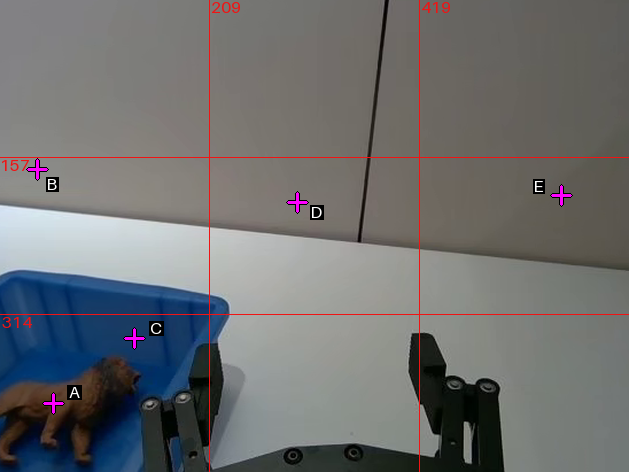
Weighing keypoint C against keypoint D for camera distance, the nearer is keypoint C.
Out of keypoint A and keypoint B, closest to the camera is keypoint A.
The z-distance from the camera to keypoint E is 51.3 centimeters.
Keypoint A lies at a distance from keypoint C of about 7.4 centimeters.
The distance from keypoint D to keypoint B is 35.1 centimeters.
